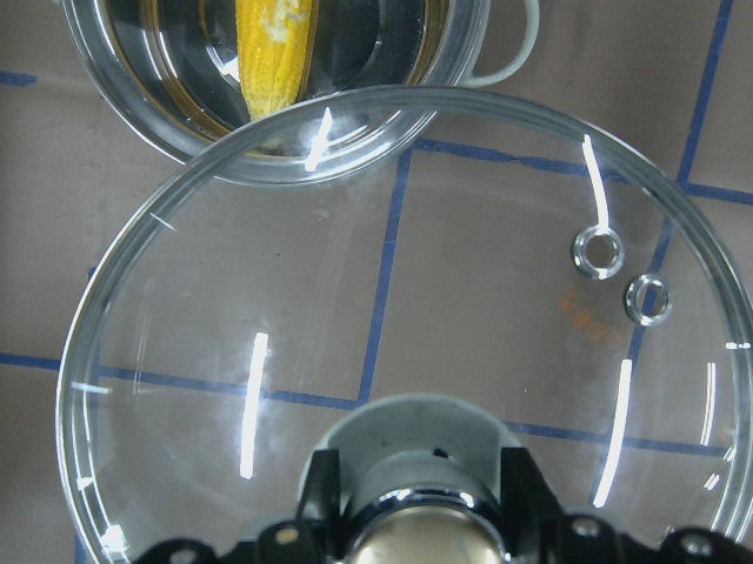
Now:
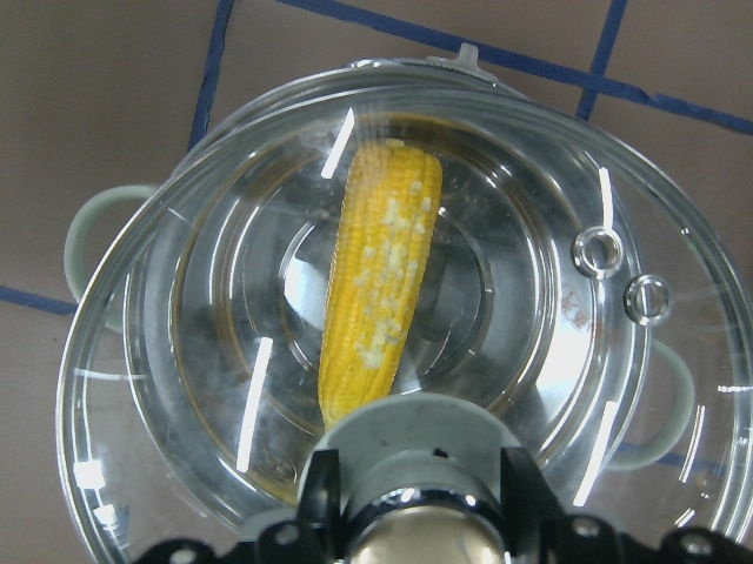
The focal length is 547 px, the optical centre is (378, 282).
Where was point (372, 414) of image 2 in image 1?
moved
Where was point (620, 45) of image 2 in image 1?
out of view
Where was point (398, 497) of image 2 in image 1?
moved
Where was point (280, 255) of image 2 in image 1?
out of view
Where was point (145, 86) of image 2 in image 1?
out of view
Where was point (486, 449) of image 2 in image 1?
moved
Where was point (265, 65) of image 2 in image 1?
out of view
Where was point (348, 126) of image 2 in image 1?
out of view
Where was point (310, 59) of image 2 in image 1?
out of view
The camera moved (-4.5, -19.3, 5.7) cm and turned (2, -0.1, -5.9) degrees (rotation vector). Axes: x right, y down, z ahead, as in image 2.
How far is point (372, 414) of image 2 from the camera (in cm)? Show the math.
In image 1: it moved, so can't triangulate
Depth by eye ≈ 16.0 cm
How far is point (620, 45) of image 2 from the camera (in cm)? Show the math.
In image 1: out of view, so can't triangulate
Depth by eye ≈ 35.3 cm
